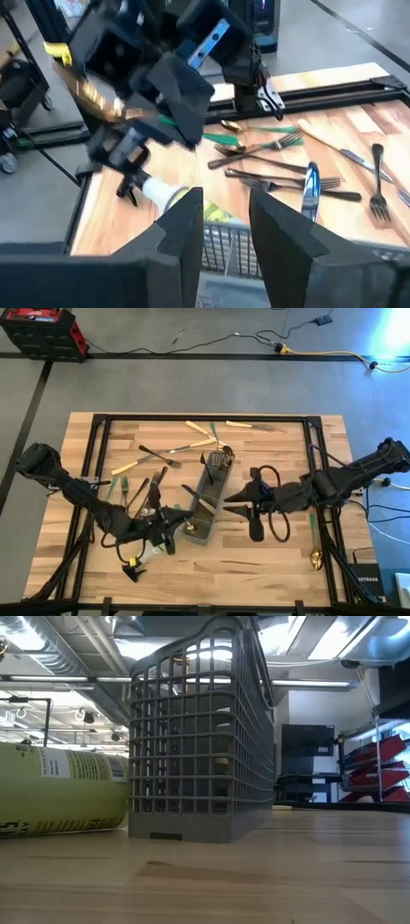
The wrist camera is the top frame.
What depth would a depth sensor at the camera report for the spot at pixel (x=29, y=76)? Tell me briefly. Approximately 201.0cm.
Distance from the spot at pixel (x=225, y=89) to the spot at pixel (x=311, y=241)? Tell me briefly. About 72.2cm, straight-line.
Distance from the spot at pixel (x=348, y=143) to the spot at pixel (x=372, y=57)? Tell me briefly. About 224.0cm apart.
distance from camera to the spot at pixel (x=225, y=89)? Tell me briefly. It's roughly 75.9cm from the lens.
